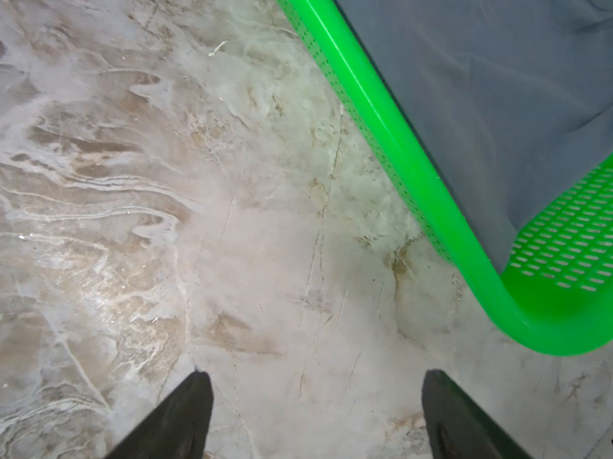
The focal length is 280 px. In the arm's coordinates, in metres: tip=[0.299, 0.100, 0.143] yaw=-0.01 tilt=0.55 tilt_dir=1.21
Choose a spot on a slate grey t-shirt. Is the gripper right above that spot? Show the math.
Slate grey t-shirt: pixel (510, 83)
Where the gripper would land: (286, 301)
Offset right in the image ~ 0.140 m
Offset up in the image ~ 0.144 m
Image right, in the arm's axes = (cos(yaw), sin(yaw)) = (cos(-0.01), sin(-0.01)) = (1.000, -0.010)
Image up, in the arm's axes = (-sin(yaw), cos(yaw)) = (0.010, 1.000)
Move = offset right * image right + offset up * image up = 0.140 * (1.000, -0.010) + 0.144 * (0.010, 1.000) = (0.141, 0.143) m
New position = tip + move = (0.299, 0.100) + (0.141, 0.143) = (0.440, 0.243) m
Length of the move = sqrt(0.141**2 + 0.143**2) = 0.201 m
Lined up (within 0.02 m)? 0.201 >= 0.02, so no
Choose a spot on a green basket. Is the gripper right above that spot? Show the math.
Green basket: pixel (402, 148)
Where the gripper would land: (286, 301)
Offset right in the image ~ 0.045 m
Offset up in the image ~ 0.087 m
Image right, in the arm's axes = (cos(yaw), sin(yaw)) = (cos(-0.01), sin(-0.01)) = (1.000, -0.010)
Image up, in the arm's axes = (-sin(yaw), cos(yaw)) = (0.010, 1.000)
Move = offset right * image right + offset up * image up = 0.045 * (1.000, -0.010) + 0.087 * (0.010, 1.000) = (0.046, 0.087) m
New position = tip + move = (0.299, 0.100) + (0.046, 0.087) = (0.345, 0.187) m
Length of the move = sqrt(0.046**2 + 0.087**2) = 0.098 m
Lined up (within 0.02 m)? 0.098 >= 0.02, so no
